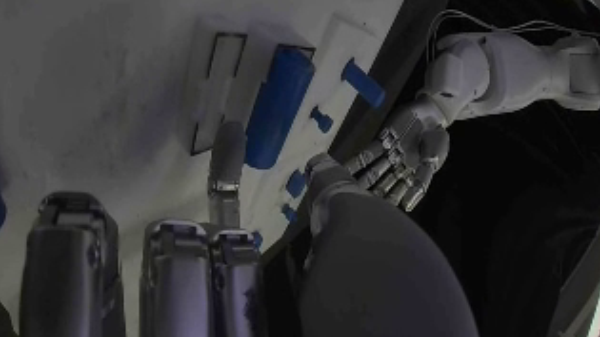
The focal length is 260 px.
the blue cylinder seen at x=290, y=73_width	23 millimetres
